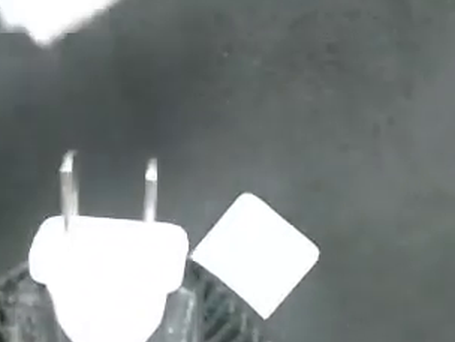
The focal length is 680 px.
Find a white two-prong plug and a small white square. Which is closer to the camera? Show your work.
White two-prong plug: at (108, 279), depth ≈ 12.3 cm
Small white square: at (255, 251), depth ≈ 24.0 cm
Comparison: 12.3 < 24.0
Answer: white two-prong plug
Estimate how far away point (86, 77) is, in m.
0.22
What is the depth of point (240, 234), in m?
0.24
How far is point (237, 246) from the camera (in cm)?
23.9
